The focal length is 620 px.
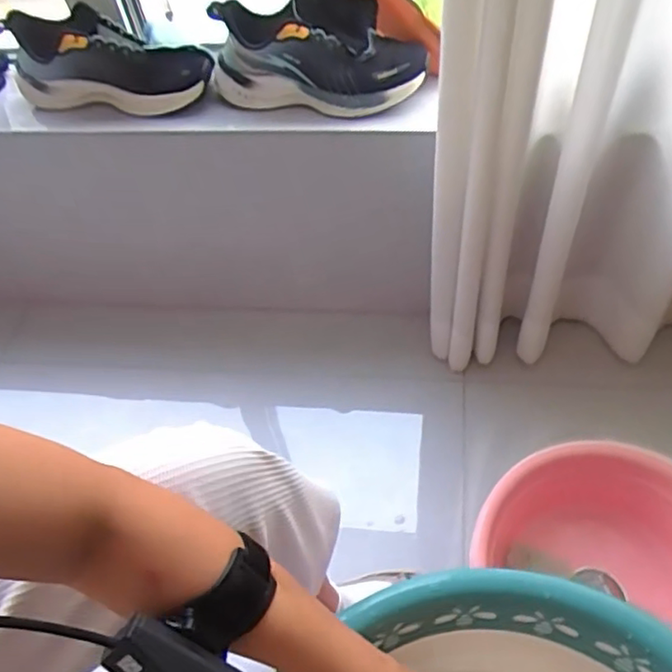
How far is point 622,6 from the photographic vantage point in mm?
584

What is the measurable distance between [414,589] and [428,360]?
586 mm

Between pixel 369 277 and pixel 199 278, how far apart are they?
289 mm

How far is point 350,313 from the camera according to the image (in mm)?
1064

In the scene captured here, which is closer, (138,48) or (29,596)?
(29,596)

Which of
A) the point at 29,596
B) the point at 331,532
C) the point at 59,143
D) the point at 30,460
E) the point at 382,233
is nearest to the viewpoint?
the point at 30,460

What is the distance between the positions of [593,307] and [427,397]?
0.963 ft

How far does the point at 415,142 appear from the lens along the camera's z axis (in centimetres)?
80.0

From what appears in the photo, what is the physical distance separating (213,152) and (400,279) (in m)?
0.366

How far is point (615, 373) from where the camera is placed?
949 millimetres

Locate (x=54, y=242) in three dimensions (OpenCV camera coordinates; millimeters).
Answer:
(-462, -153, 1033)

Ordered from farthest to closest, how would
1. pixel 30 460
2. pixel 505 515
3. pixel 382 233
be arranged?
pixel 382 233, pixel 505 515, pixel 30 460

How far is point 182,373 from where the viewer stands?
40.59 inches

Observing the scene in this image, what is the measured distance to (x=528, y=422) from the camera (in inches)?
38.04

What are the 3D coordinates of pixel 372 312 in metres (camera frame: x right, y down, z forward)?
(0.064, -0.041, 1.085)

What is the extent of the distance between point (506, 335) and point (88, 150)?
2.292 feet

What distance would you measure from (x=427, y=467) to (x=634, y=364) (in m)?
0.360

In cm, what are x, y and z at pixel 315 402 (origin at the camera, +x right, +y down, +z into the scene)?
(-3.3, 10.9, 100.1)

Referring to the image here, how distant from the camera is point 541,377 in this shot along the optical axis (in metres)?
0.965

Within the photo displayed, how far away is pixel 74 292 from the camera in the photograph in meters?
1.104

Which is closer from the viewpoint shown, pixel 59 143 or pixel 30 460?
pixel 30 460

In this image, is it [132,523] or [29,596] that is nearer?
[132,523]

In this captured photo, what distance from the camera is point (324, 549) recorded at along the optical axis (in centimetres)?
58.5
